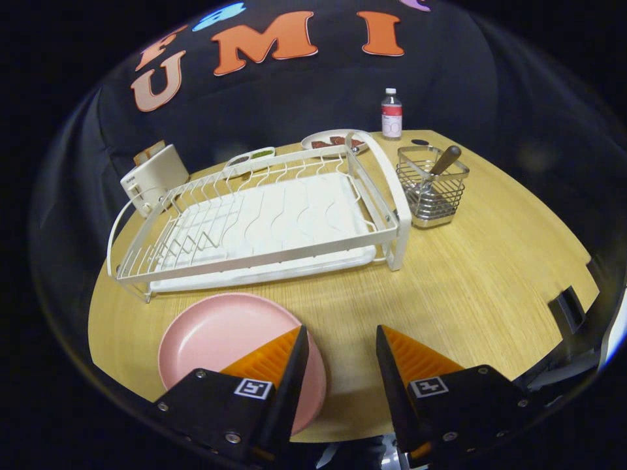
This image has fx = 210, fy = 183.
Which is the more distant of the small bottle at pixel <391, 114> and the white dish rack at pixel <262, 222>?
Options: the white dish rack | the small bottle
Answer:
the small bottle
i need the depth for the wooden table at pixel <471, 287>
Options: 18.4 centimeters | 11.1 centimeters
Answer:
18.4 centimeters
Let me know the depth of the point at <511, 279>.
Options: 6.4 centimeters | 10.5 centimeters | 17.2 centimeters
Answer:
17.2 centimeters
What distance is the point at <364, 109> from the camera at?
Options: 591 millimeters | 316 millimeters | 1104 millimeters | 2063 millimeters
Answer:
591 millimeters
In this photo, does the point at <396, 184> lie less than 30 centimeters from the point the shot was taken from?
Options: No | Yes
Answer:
Yes
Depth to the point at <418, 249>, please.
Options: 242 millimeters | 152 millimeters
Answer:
242 millimeters
